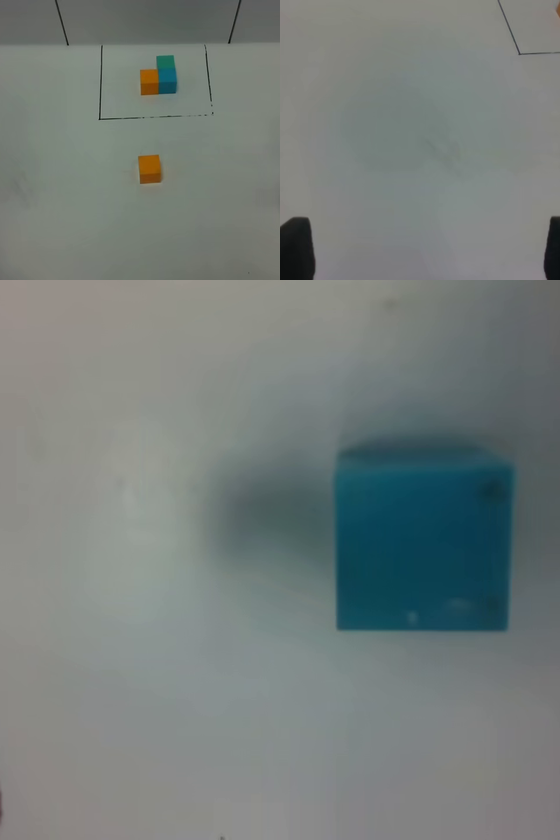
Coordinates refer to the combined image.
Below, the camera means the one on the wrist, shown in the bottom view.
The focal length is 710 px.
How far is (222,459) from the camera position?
0.201 m

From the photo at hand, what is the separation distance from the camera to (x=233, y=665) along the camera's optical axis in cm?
21.3

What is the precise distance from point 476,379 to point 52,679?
0.497 ft

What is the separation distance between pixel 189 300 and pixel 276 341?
0.026m

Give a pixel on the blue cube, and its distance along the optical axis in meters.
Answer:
[425, 540], 0.166 meters

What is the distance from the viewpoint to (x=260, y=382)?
0.196 meters

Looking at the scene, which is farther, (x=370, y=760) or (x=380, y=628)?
(x=370, y=760)

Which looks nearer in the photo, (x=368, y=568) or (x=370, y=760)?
(x=368, y=568)

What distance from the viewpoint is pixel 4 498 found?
0.682 feet

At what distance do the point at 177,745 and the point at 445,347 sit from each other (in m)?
0.139

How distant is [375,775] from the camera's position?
21.7cm

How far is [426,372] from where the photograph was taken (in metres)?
0.192

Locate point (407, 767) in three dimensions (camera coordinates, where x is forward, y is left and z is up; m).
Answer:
(0.216, -0.038, -0.062)

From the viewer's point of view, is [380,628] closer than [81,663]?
Yes

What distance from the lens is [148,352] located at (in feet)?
0.645

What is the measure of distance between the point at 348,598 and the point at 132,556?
72 mm

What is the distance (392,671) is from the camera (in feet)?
0.688

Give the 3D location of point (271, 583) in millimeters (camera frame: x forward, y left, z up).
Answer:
(207, 3, -7)
